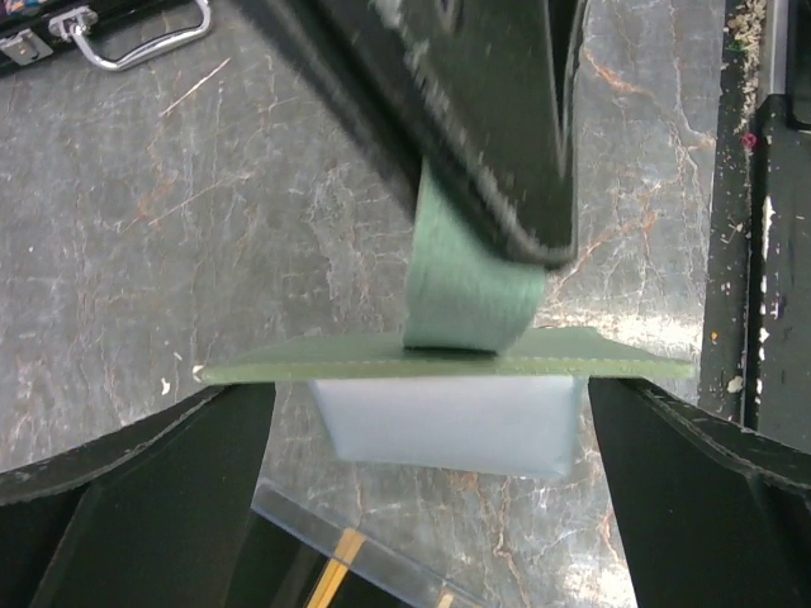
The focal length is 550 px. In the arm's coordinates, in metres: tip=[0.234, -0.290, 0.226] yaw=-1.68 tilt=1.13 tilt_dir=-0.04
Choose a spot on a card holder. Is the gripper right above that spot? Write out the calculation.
Card holder: pixel (451, 359)
Spot straight below the gripper: (431, 373)
Error right in the picture ~ 0.010 m
Error up in the picture ~ -0.002 m
Picture right, in the arm's axes = (cos(yaw), sin(yaw)) = (cos(-1.68), sin(-1.68)) = (-0.109, -0.994)
Picture up, in the arm's axes = (-sin(yaw), cos(yaw)) = (0.994, -0.109)
Move = error right * picture right + error up * picture up = 0.010 * (-0.109, -0.994) + (-0.002) * (0.994, -0.109) = (-0.003, -0.010) m
Target = tip + move = (0.234, -0.290) + (-0.003, -0.010) = (0.231, -0.300) m
Distance to move = sqrt((-0.003)**2 + (-0.010)**2) = 0.010 m
Lined up (within 0.02 m)? 0.010 < 0.02, so yes
